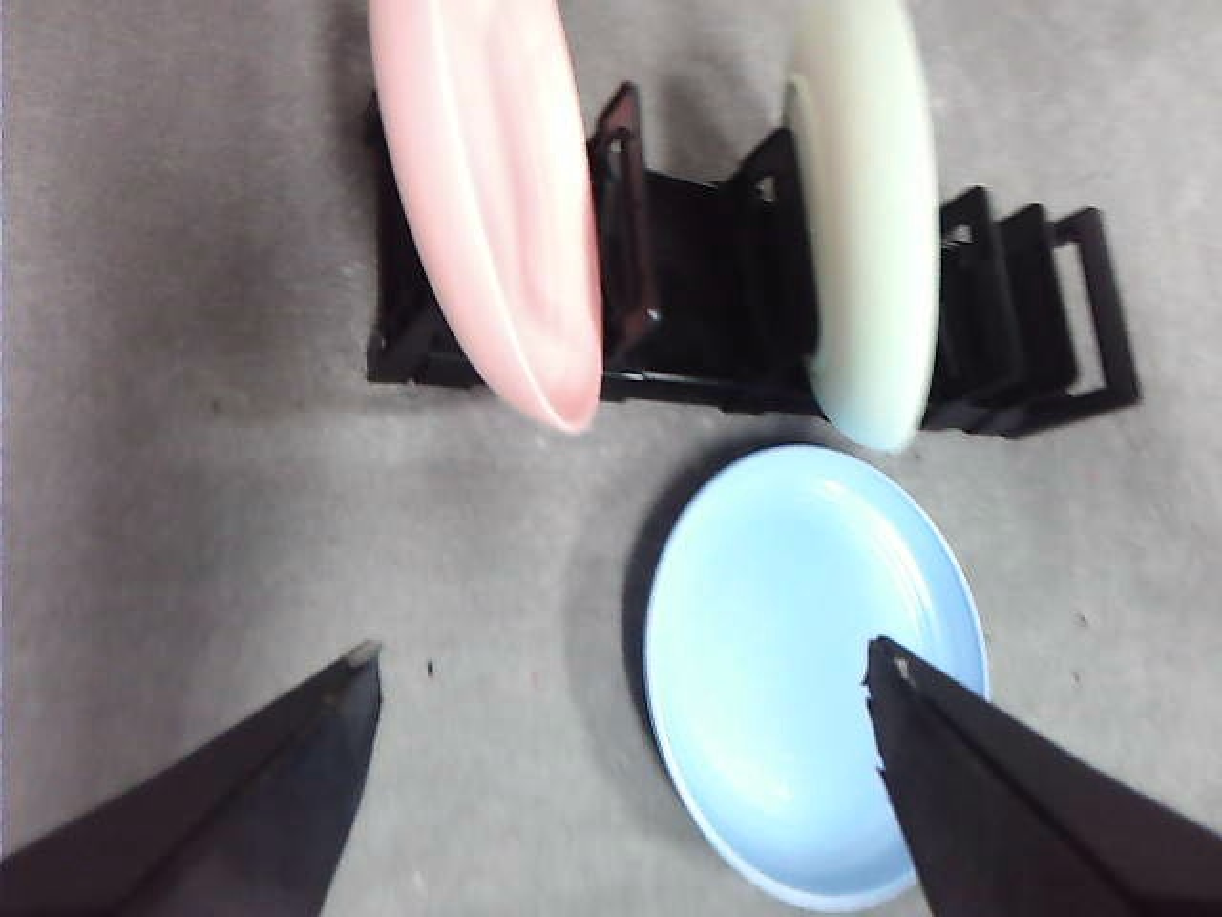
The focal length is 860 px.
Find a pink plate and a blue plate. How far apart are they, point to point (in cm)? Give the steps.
Pink plate: at (527, 285), depth ≈ 32.3 cm
Blue plate: at (799, 558), depth ≈ 42.5 cm
Difference across the image ≈ 16.6 cm
Depth difference = 42.5 - 32.3 = 10.2 cm
Total distance = √(difference across the image² + depth difference²) = √(16.6² + 10.2²) = 19.5 cm
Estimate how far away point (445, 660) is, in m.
0.334
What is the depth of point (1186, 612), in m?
0.577
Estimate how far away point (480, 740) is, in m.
0.333
